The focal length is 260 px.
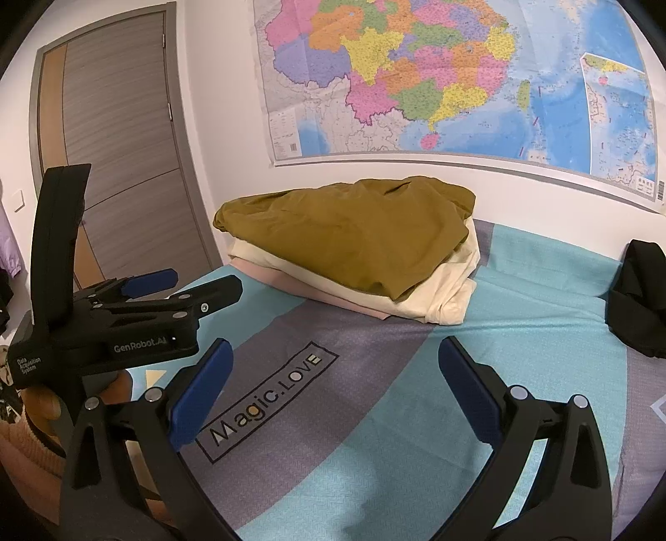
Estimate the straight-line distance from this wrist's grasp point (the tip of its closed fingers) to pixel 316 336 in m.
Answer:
0.164

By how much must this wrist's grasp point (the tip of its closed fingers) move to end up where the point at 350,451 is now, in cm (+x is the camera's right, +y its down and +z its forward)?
(1.1, 10.6, 3.5)

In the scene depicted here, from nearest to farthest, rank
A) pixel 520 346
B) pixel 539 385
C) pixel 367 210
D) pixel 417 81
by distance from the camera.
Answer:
pixel 539 385, pixel 520 346, pixel 367 210, pixel 417 81

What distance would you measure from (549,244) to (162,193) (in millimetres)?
1607

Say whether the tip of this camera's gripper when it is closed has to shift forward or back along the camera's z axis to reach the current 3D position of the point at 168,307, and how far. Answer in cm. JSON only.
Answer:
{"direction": "back", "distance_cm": 2.1}

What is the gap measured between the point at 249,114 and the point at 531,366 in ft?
3.198

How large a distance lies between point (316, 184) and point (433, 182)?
36.1cm

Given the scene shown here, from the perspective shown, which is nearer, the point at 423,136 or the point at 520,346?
the point at 520,346

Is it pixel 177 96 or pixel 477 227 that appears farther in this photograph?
pixel 177 96

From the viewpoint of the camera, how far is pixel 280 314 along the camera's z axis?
33.3cm

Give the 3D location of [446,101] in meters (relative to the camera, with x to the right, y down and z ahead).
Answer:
(0.187, -0.280, 0.331)

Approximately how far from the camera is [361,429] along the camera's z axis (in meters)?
0.181

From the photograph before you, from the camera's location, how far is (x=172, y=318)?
0.096m

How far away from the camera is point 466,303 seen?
25.9 cm

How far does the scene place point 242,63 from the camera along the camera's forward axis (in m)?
0.635

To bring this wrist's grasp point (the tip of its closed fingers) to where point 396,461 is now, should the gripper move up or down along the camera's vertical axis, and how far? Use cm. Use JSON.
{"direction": "down", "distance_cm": 10.9}

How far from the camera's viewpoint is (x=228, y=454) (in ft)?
0.546

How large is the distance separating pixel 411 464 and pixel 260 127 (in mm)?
901

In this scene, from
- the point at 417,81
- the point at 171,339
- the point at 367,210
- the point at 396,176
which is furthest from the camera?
the point at 396,176

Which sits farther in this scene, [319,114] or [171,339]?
[319,114]

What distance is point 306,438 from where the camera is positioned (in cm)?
18.0

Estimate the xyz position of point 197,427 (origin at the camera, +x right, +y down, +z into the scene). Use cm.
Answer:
(-4.7, 5.4, 6.6)

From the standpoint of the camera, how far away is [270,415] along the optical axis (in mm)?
203

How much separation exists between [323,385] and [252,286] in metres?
0.232

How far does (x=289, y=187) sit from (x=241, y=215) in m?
0.317

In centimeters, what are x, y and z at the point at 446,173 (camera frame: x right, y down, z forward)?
(19.6, -17.0, 40.1)

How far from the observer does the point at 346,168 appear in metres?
0.563
